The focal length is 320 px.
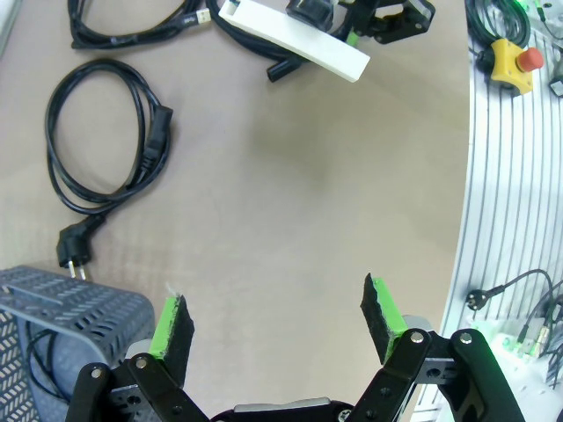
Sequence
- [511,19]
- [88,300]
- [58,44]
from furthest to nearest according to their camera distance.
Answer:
[511,19]
[58,44]
[88,300]

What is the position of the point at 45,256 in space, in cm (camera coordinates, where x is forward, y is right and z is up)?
(29.1, -27.0, -4.6)

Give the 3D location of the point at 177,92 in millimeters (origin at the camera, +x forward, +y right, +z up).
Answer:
(285, -103, 120)

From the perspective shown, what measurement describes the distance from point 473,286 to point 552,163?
0.297 metres

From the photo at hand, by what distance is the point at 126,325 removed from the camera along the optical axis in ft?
0.752

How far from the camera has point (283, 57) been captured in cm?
28.1

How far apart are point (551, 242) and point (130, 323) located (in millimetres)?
692

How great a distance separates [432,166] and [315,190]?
125 millimetres

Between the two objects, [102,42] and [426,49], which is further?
[426,49]

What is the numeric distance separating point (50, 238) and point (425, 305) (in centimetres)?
41.8

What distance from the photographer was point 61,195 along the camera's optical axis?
10.50 inches

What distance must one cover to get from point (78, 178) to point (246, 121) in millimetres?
187

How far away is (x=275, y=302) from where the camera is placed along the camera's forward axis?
0.303m

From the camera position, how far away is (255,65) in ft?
0.939

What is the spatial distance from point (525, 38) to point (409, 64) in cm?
38.5

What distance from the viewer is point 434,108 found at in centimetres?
29.6

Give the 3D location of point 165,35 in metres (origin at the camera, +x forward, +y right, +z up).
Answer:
(0.271, -0.118, 0.181)

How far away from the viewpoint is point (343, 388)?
12.34 inches

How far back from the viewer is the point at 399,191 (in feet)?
0.987

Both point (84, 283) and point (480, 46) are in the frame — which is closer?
point (84, 283)

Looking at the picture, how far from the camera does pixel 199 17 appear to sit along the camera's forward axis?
0.265 meters

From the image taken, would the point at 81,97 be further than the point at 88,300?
Yes

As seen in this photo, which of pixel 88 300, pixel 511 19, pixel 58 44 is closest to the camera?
pixel 88 300
